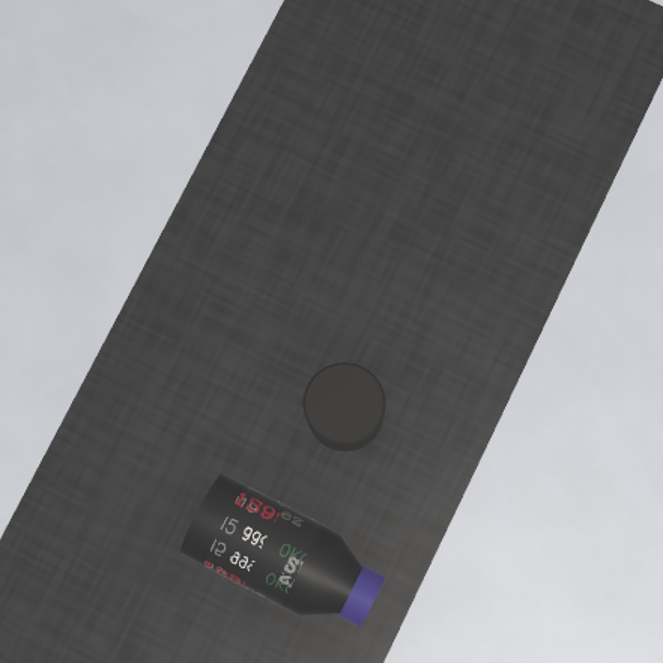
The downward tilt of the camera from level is 81 deg.
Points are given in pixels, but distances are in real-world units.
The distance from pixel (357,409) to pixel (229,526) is 9 cm.
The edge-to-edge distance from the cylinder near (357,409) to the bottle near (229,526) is 4 cm.
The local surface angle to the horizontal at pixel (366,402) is 0 deg.
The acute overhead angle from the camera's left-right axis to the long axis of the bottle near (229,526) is 27 deg.
